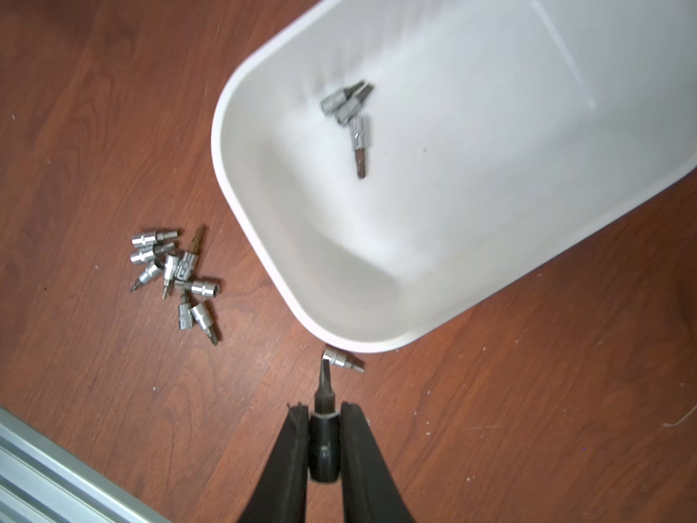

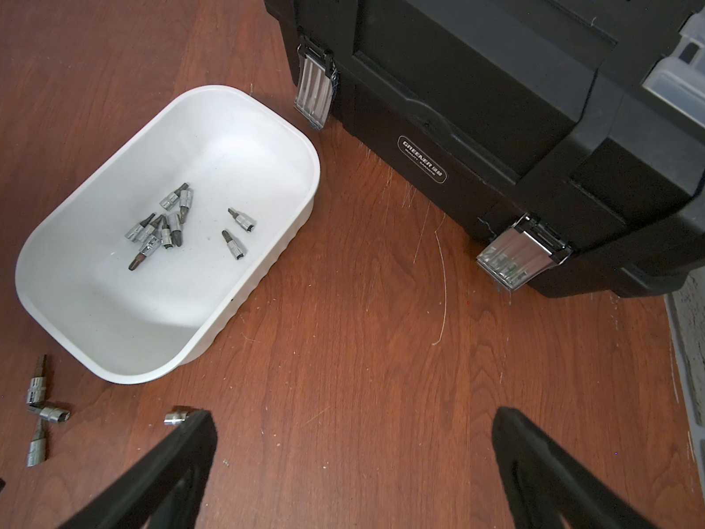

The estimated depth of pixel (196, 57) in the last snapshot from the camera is 383 millimetres.
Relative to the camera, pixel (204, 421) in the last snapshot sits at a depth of 89 millimetres.
